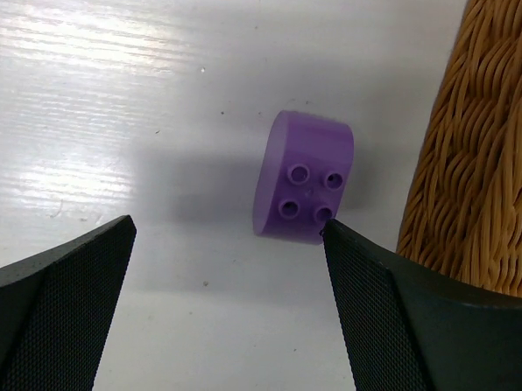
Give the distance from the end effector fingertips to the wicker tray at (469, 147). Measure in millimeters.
119mm
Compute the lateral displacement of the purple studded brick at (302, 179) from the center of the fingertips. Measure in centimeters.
right 3.2cm
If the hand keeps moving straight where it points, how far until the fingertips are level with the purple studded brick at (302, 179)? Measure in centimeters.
1.1cm
